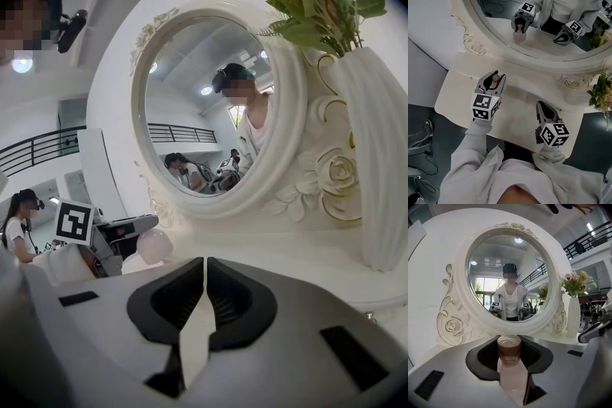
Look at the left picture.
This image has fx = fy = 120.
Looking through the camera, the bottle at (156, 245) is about 9.3 inches away.
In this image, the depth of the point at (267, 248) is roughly 7.7 inches.
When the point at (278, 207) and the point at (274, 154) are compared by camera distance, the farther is the point at (278, 207).
